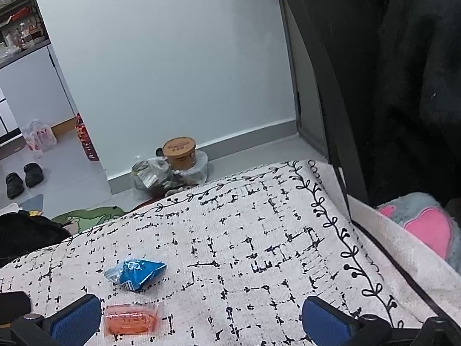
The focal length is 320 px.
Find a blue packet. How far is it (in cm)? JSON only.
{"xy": [131, 273], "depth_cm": 33.0}
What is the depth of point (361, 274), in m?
0.24
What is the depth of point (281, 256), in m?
0.32
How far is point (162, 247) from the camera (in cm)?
36.8
